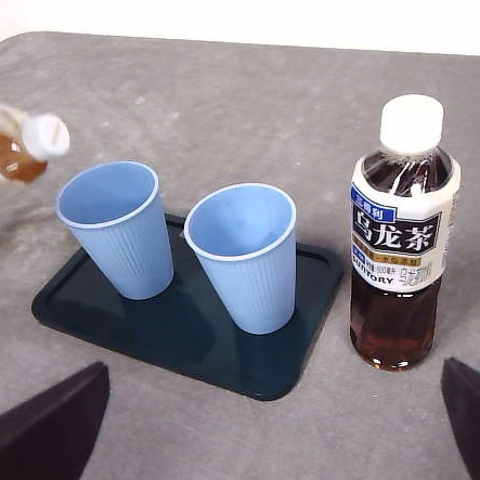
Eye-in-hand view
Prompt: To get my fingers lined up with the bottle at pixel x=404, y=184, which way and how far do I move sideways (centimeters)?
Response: 6.7 cm right or so.

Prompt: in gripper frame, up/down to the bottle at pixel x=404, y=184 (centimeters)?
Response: Roughly 1.6 cm up.

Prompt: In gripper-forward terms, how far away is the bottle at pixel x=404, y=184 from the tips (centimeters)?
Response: I'd say 14.8 cm.

